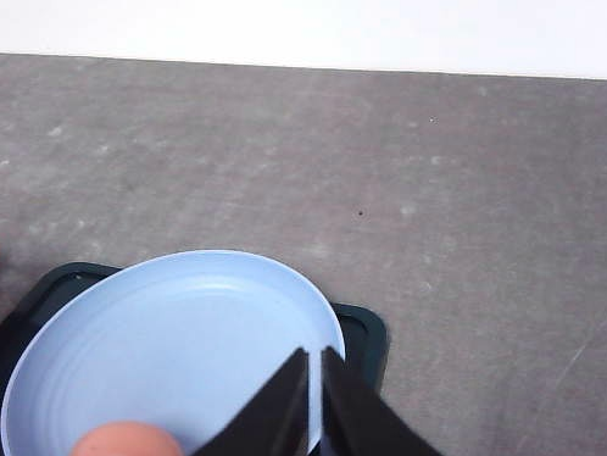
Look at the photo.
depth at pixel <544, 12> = 0.614 m
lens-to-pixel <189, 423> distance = 0.328 m
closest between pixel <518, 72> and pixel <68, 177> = Pixel <68, 177>
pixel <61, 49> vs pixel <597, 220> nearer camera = Pixel <597, 220>
